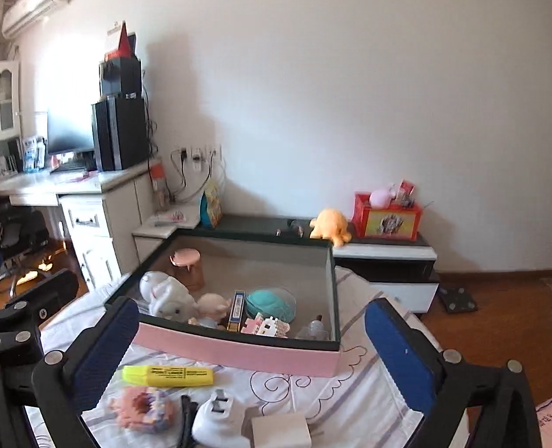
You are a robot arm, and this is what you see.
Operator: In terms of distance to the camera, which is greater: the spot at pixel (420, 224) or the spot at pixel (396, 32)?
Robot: the spot at pixel (420, 224)
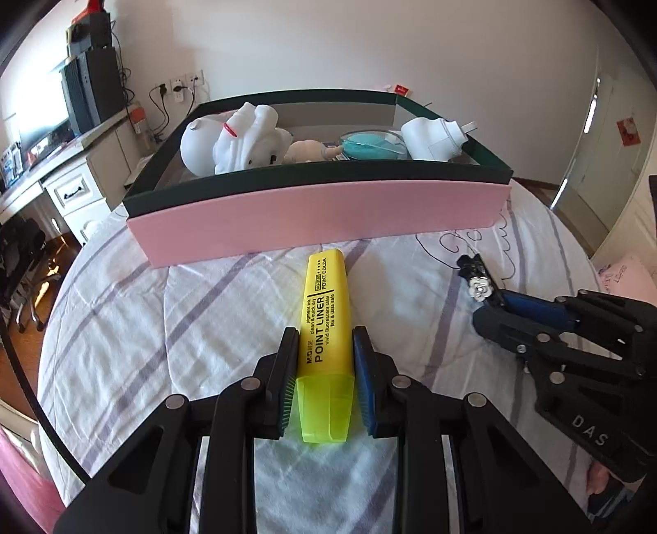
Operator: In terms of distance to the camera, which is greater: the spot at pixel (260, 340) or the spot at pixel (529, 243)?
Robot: the spot at pixel (529, 243)
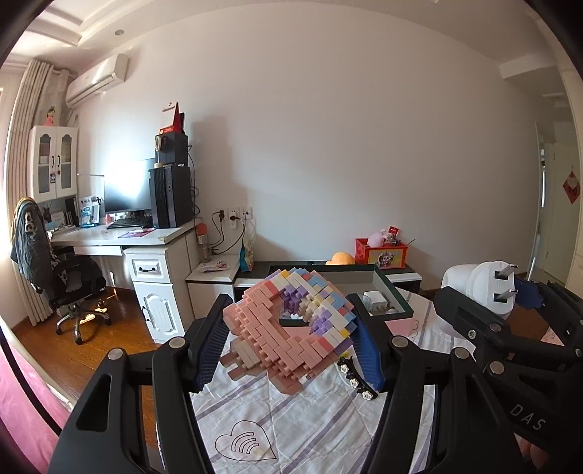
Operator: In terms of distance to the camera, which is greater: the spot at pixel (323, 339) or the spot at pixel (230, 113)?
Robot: the spot at pixel (230, 113)
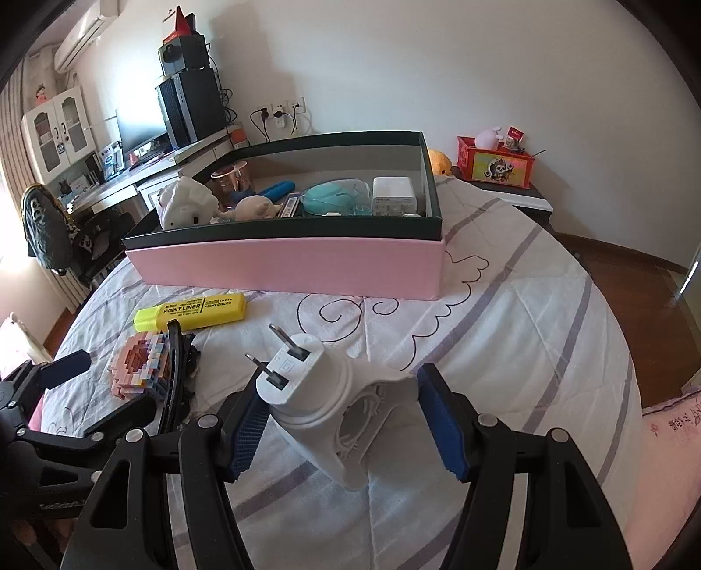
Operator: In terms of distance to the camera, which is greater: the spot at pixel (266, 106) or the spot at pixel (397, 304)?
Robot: the spot at pixel (266, 106)
